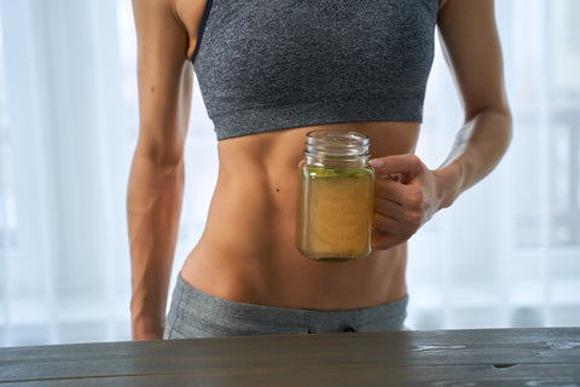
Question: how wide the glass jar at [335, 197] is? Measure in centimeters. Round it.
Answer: 8

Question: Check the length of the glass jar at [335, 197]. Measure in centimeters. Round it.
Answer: 13

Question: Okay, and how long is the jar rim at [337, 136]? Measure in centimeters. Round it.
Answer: 6

